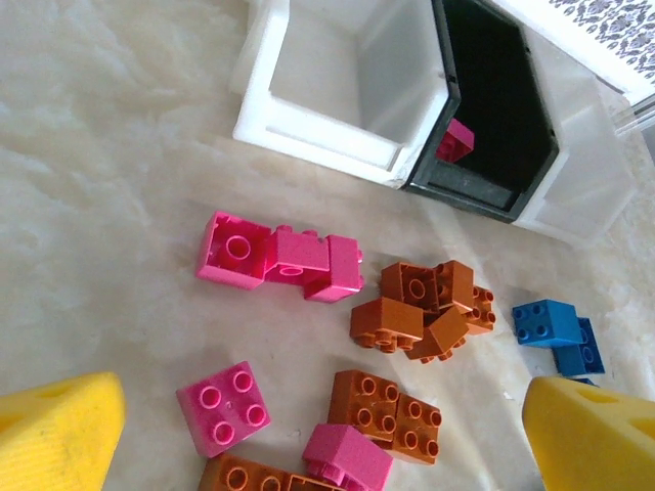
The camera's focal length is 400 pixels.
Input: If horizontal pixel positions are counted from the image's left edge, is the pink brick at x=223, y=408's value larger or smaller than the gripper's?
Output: Smaller.
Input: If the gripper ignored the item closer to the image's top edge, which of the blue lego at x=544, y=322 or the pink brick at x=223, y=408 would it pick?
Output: The pink brick.
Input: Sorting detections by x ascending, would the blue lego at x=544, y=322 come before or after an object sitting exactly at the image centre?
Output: After.
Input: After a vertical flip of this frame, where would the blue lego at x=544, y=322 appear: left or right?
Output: Right.
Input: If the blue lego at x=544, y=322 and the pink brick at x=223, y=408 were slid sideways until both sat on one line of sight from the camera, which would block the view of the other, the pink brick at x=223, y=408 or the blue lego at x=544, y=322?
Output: The pink brick.
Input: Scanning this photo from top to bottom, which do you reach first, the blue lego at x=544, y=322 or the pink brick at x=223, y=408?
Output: The blue lego.
